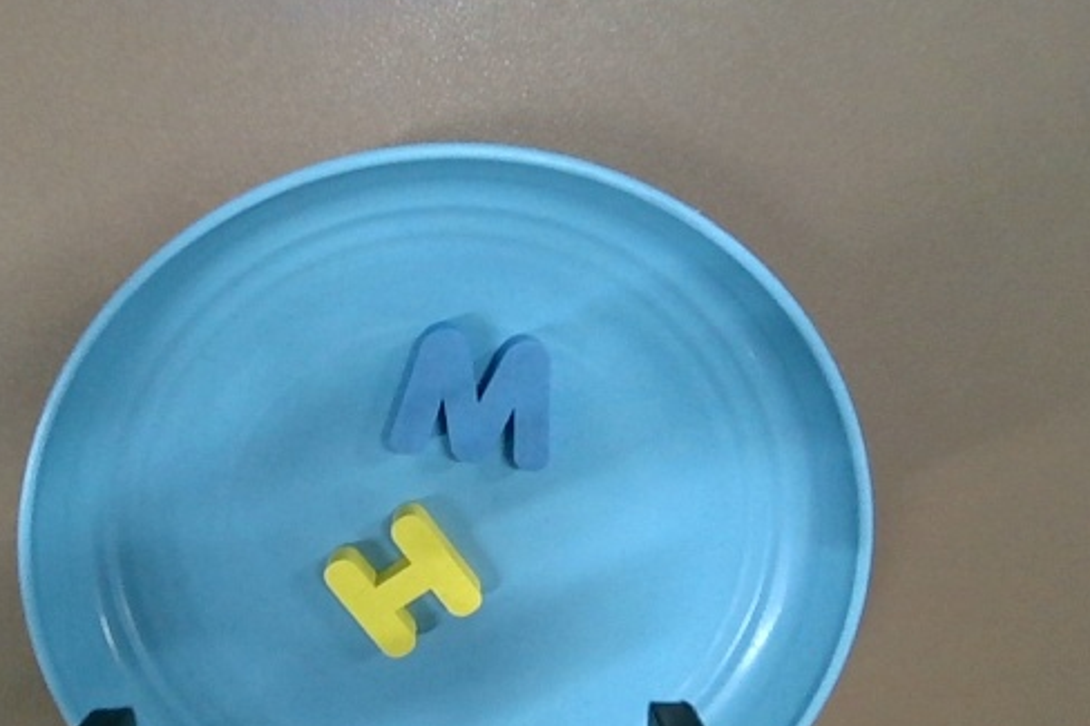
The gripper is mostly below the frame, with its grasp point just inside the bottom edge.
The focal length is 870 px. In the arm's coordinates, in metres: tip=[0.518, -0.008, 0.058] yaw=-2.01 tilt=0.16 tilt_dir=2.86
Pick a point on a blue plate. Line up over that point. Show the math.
Blue plate: pixel (682, 559)
Spot straight below the gripper: (400, 582)
Offset right in the image ≈ 0.073 m
Offset up in the image ≈ 0.001 m
Image right, in the arm's axes = (cos(yaw), sin(yaw)) = (cos(-2.01), sin(-2.01)) = (-0.425, -0.905)
Image up, in the arm's axes = (-sin(yaw), cos(yaw)) = (0.905, -0.425)
Move = offset right × image right + offset up × image up = 0.073 × (-0.425, -0.905) + 0.001 × (0.905, -0.425) = (-0.030, -0.066) m
New position = tip + move = (0.518, -0.008) + (-0.030, -0.066) = (0.488, -0.074) m
Length of the move = √((-0.030)² + (-0.066)²) = 0.072 m
Lined up before moving (within 0.02 m)? 0.072 ≥ 0.02, so no
